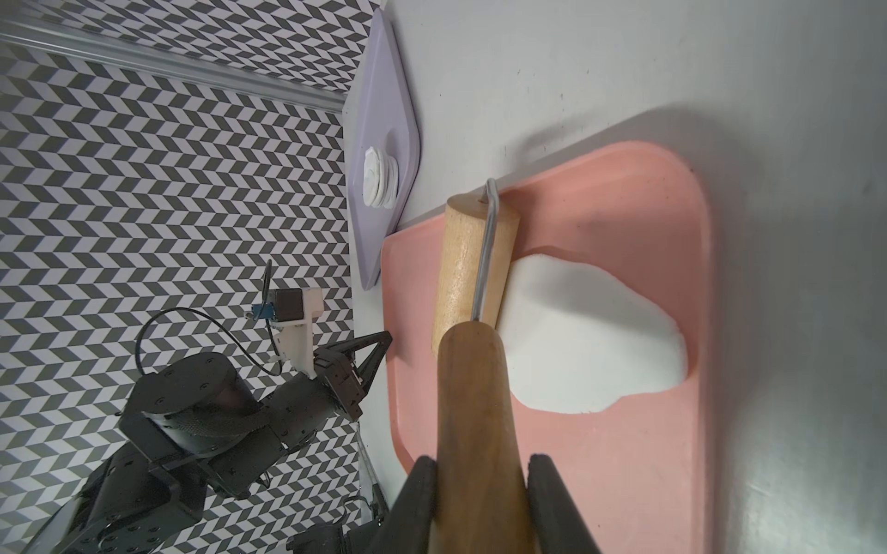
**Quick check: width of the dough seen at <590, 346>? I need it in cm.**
It's about 6.6 cm across.

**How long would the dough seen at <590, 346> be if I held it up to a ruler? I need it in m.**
I'd say 0.099 m.

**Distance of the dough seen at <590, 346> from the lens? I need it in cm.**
The camera is 14.3 cm from the dough seen at <590, 346>.

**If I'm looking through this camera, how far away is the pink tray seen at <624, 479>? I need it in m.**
Looks like 0.139 m.

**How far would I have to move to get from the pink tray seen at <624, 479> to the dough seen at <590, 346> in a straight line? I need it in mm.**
Estimated: 57 mm.

